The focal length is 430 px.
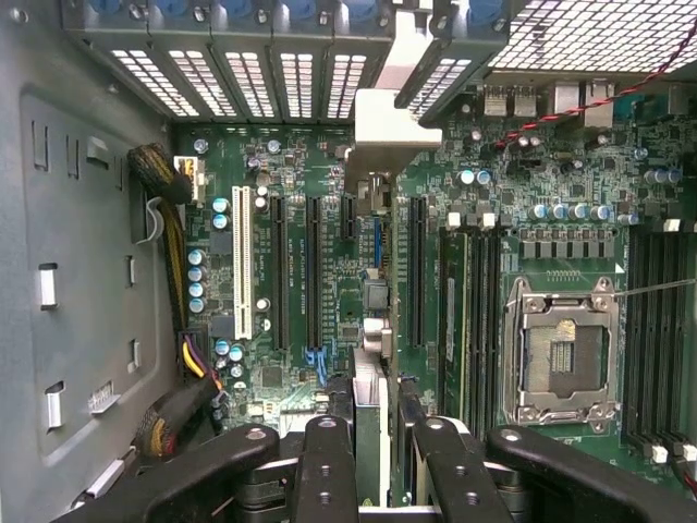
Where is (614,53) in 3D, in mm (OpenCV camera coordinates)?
(129, -103, 205)

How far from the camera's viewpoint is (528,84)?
23.9 centimetres

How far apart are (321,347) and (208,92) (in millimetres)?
148

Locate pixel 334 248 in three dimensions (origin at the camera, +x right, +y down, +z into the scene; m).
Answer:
(-0.007, -0.011, 0.256)

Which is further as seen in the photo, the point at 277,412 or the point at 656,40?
the point at 277,412

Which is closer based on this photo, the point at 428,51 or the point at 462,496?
the point at 462,496

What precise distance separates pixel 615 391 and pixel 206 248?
274mm

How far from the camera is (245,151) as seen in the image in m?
0.25

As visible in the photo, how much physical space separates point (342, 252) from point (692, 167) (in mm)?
232

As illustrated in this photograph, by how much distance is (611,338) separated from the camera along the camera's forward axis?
0.27m

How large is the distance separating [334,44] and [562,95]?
0.15 m

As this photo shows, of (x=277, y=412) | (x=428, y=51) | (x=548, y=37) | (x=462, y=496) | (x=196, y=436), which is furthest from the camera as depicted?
(x=277, y=412)

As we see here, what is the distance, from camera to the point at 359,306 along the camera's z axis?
25.9 cm

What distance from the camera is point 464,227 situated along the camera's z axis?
24.9 cm

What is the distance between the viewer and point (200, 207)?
0.24 meters

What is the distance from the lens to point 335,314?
0.848 feet

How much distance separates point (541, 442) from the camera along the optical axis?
0.329 feet

